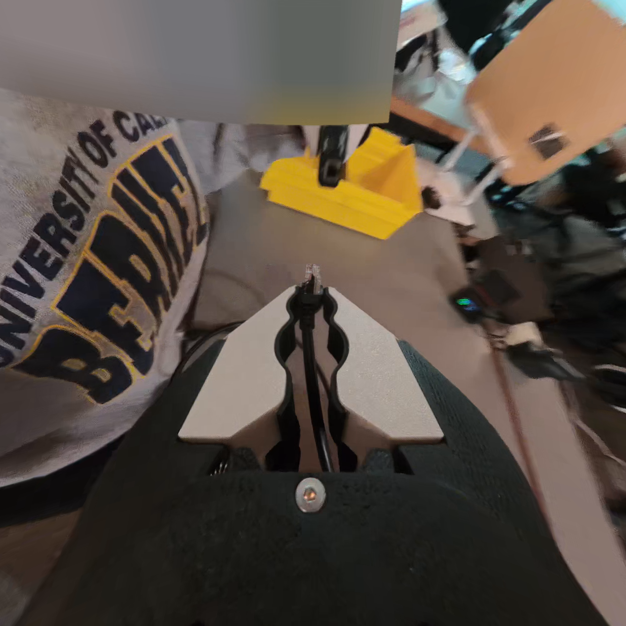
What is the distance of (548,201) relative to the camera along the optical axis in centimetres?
219.8

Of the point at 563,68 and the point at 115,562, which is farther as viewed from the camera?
the point at 563,68

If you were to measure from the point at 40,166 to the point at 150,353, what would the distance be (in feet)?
0.600

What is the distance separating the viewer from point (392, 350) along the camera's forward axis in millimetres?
91

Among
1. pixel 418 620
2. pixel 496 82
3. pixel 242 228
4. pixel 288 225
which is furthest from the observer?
pixel 496 82

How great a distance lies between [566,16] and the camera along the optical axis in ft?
1.696

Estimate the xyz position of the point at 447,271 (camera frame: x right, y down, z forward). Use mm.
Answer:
(317, -98, 617)

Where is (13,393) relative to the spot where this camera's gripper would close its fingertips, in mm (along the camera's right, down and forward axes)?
(-207, 69, 28)

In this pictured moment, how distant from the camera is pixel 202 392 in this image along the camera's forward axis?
76 millimetres

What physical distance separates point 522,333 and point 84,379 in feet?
2.593

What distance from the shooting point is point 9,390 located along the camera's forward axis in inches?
7.00

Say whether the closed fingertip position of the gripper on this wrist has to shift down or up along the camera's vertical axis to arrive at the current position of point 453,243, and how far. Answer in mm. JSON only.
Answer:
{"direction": "up", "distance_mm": 163}

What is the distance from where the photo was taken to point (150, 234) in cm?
23.6

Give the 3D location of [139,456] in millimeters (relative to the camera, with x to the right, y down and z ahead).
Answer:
(-40, 33, 60)

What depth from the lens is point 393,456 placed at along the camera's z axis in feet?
0.205

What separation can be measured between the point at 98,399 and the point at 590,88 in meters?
0.893

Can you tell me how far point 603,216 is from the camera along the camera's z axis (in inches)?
72.82

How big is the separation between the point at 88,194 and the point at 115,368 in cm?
15.1

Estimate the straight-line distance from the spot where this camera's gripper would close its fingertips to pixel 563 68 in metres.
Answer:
0.761

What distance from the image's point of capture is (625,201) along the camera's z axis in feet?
4.425

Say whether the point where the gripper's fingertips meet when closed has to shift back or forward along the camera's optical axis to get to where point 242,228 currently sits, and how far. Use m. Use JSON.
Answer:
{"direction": "forward", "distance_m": 0.313}

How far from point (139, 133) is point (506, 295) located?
633 mm

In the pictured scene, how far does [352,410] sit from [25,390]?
24.7cm

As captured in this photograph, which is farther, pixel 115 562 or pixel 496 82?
pixel 496 82

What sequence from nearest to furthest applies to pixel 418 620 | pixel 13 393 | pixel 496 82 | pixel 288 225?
pixel 418 620
pixel 13 393
pixel 288 225
pixel 496 82

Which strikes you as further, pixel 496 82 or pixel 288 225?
pixel 496 82

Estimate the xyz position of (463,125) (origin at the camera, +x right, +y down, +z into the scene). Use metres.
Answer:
(0.417, -0.521, 0.730)
